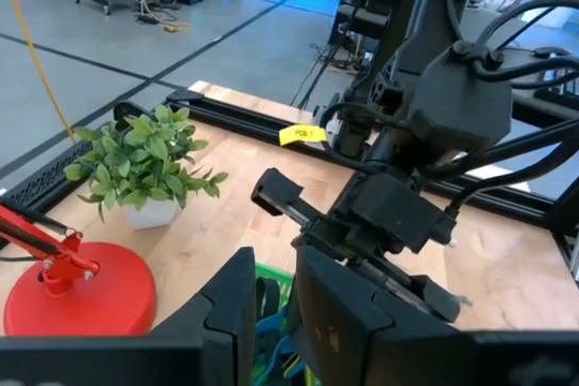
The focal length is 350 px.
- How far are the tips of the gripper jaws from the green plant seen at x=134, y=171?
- 300 millimeters.
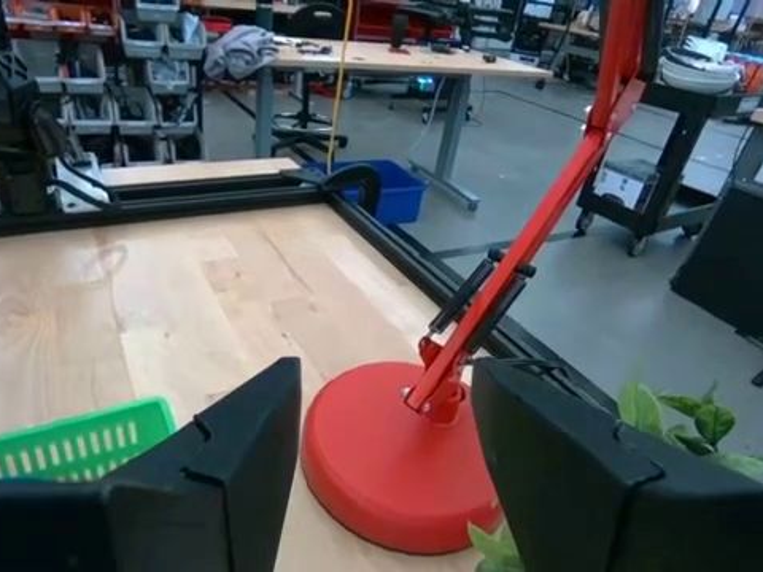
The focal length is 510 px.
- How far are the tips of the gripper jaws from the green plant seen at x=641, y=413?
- 139 millimeters.
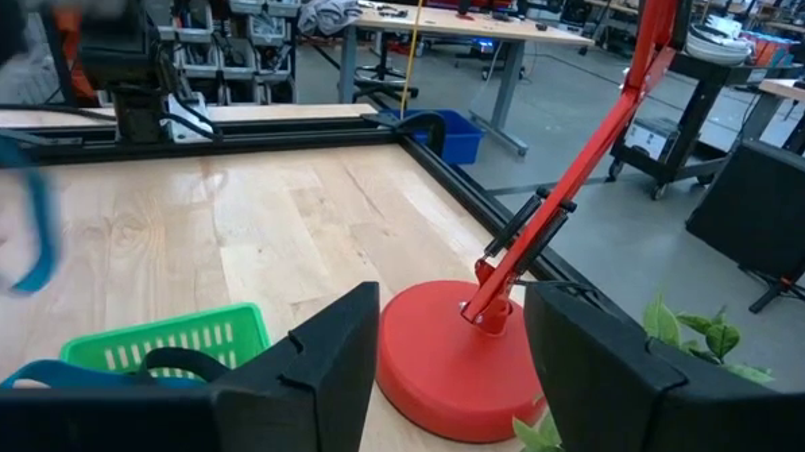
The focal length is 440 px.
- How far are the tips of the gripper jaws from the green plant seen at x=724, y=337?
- 181 millimeters.
